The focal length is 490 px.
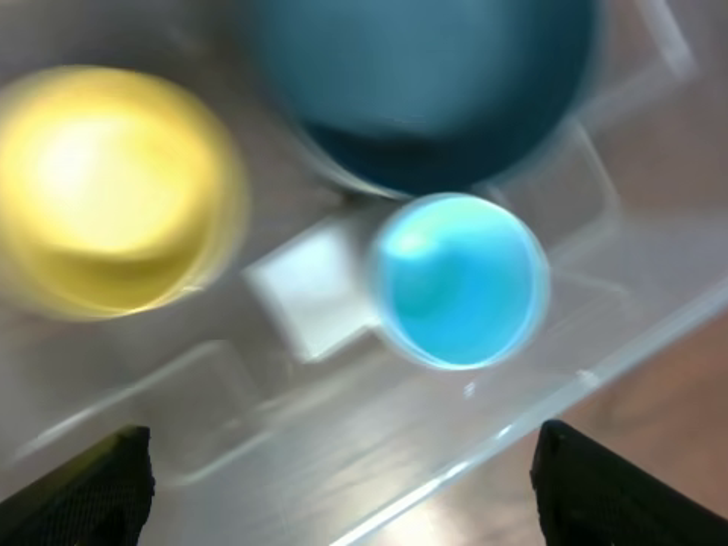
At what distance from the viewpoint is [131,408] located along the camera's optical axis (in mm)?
298

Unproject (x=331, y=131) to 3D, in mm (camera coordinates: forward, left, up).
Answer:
(275, 19, 79)

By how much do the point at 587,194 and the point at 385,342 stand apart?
0.171m

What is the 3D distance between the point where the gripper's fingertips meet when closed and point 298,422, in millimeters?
234

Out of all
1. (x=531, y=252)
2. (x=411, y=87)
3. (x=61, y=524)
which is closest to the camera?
(x=61, y=524)

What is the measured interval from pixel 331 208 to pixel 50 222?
0.527 feet

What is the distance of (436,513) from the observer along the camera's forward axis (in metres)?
0.337

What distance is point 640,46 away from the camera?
0.354 meters

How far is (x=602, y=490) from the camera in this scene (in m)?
0.073

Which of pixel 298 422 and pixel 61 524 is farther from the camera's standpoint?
pixel 298 422

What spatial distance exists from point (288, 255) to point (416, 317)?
90mm

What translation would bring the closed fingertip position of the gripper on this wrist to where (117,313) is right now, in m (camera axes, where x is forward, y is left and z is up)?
(0.140, 0.114, 0.014)

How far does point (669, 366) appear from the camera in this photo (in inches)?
14.36

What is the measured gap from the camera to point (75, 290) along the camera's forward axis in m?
0.241

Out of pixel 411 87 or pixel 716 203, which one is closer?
pixel 411 87

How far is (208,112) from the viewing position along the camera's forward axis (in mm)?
299

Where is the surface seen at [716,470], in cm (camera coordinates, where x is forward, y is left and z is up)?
(37.5, -25.8, -14.6)

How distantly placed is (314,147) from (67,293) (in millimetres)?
143

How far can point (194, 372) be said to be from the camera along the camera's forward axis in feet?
0.997

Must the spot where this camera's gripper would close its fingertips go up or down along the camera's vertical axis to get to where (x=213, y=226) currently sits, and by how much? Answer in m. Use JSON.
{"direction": "up", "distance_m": 0.057}

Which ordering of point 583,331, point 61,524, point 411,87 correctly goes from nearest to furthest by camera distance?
1. point 61,524
2. point 411,87
3. point 583,331

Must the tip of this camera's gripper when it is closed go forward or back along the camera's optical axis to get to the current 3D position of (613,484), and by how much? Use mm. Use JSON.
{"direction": "back", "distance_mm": 24}

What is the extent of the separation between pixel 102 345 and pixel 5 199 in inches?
4.07

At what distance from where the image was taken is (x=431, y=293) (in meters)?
0.281

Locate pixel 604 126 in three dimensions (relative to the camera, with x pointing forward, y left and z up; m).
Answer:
(0.348, -0.165, 0.101)

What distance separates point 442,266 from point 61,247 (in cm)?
21.1

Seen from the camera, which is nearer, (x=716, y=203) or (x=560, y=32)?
(x=560, y=32)
